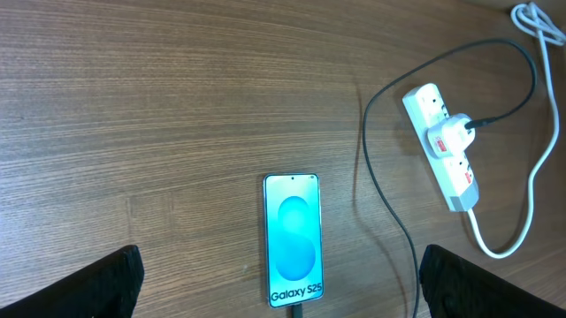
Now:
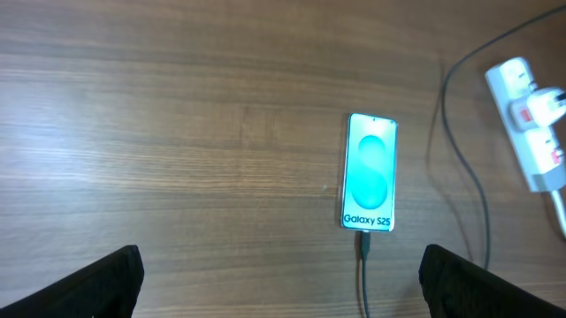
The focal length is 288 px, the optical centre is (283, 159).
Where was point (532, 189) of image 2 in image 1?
[452, 209]
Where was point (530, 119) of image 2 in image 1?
[444, 150]
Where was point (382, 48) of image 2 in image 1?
[294, 89]
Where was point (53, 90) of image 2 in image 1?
out of view
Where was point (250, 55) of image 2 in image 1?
[129, 126]
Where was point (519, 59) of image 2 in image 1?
[431, 85]
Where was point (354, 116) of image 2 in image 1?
[269, 179]
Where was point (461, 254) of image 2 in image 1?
[394, 293]
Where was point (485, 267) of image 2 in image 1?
[416, 297]
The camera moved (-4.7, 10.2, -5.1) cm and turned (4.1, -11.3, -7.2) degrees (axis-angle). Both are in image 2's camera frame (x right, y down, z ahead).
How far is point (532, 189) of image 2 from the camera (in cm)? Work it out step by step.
Match in image 1: (452, 209)
Lens distortion: small
With the camera's turn undone = (452, 209) rotated by (-4.1, 11.3, 7.2) degrees = (533, 269)
Shift in y = 269 - 189 = 80 px
Pixels from centre = 269 - 159 = 110 px
Depth = (focal length × move down - pixels from centre × move ahead) / shift = (288 × 10.2 - 110 × (-5.1)) / 80 = (2937.6 - (-561)) / 80 = 3498.6 / 80 = 43.7 cm
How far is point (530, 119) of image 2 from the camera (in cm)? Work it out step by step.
Match in image 1: (444, 150)
Lens distortion: small
With the camera's turn undone = (444, 150) rotated by (-4.1, 11.3, 7.2) degrees = (528, 198)
Shift in y = 198 - 119 = 79 px
Pixels from centre = 198 - 159 = 39 px
Depth = (focal length × move down - pixels from centre × move ahead) / shift = (288 × 10.2 - 39 × (-5.1)) / 79 = (2937.6 - (-198.9)) / 79 = 3136.5 / 79 = 39.7 cm
